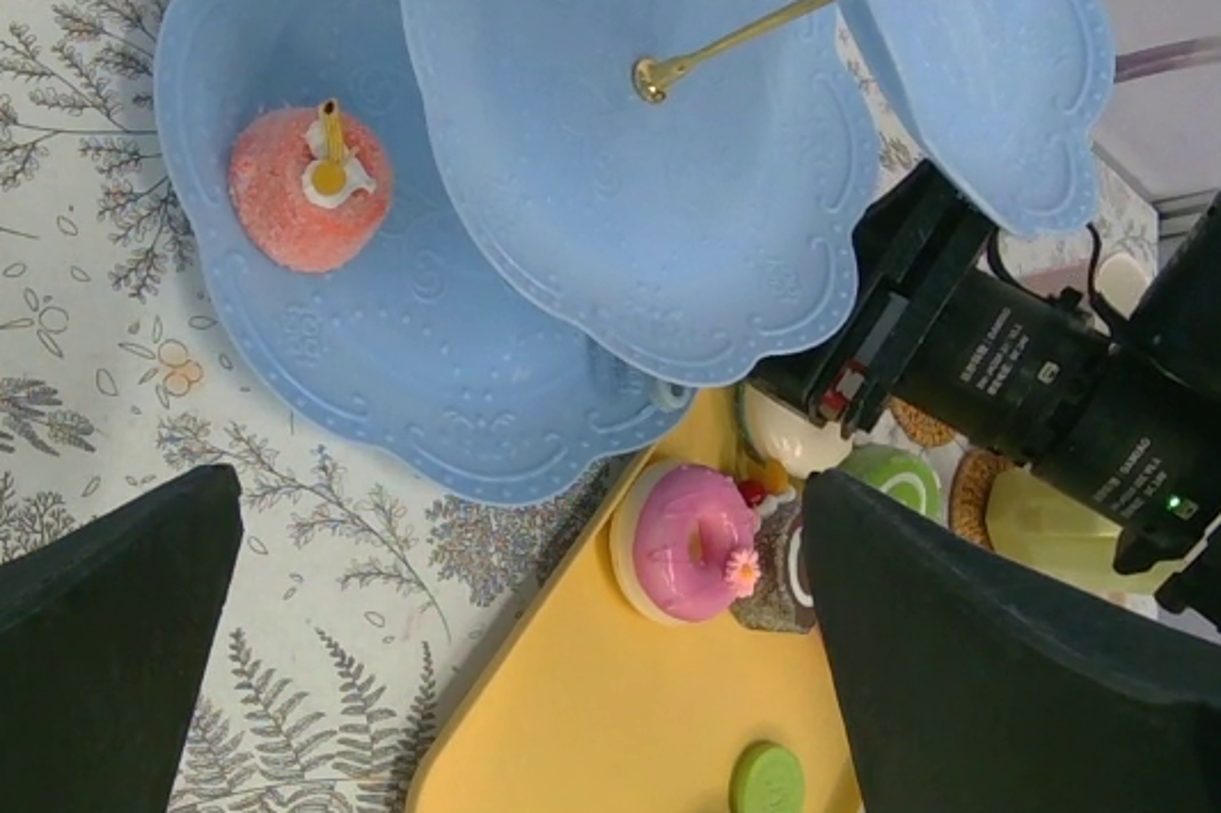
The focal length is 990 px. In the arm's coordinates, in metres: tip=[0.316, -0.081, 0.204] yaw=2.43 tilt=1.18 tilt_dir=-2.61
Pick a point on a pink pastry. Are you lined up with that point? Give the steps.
Pink pastry: at (683, 523)
Going straight down, the gripper lands at: (138, 518)
Gap right in the image ≈ 0.205 m
Gap up in the image ≈ 0.003 m
Image right, in the arm's axes = (cos(yaw), sin(yaw)) = (cos(2.43), sin(2.43)) = (-0.757, 0.653)
Image up, in the arm's axes = (-sin(yaw), cos(yaw)) = (-0.653, -0.757)
Move = gap right × image right + gap up × image up = 0.205 × (-0.757, 0.653) + 0.003 × (-0.653, -0.757) = (-0.157, 0.132) m
Target = tip + move = (0.316, -0.081) + (-0.157, 0.132) = (0.159, 0.051) m
Distance to move = √((-0.157)² + 0.132²) = 0.205 m
Lined up (within 0.02 m)? 0.205 ≥ 0.02, so no
